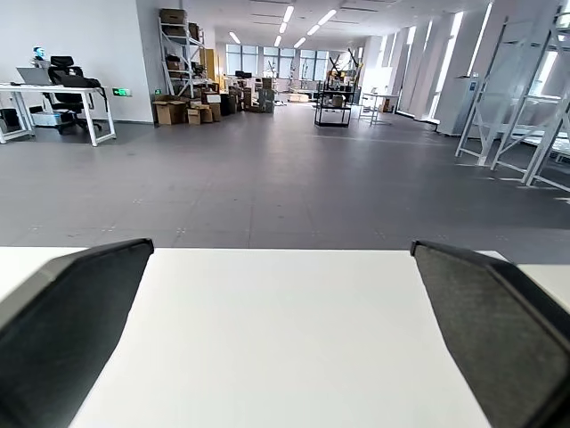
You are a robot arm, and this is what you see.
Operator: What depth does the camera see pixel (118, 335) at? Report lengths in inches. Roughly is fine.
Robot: 3 in
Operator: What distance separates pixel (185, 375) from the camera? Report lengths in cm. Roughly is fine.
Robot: 27 cm
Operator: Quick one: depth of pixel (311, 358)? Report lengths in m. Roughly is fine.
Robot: 0.29 m
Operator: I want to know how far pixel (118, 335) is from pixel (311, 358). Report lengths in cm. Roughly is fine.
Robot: 25 cm
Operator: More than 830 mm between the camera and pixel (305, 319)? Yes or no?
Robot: no
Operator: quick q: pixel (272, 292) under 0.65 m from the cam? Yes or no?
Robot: yes
